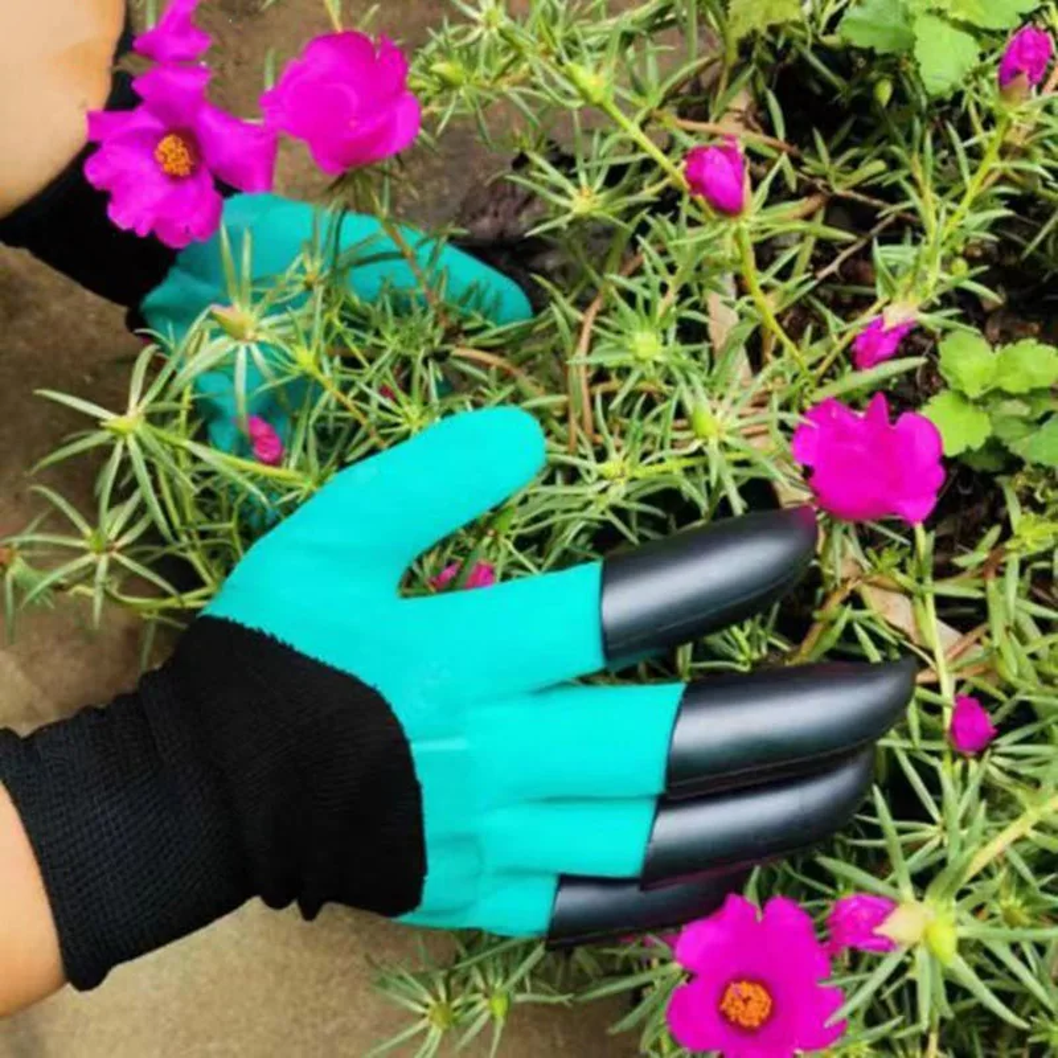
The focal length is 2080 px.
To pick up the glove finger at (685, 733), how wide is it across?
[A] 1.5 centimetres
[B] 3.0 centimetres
B
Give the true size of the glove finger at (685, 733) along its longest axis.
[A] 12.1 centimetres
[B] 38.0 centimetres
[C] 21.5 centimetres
A
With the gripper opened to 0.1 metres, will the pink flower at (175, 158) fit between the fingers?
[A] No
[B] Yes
B
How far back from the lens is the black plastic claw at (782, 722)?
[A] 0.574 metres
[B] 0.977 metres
A
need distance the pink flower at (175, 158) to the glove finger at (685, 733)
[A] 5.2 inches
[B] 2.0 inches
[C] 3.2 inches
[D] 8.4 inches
D
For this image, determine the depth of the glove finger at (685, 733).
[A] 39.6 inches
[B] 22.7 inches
B
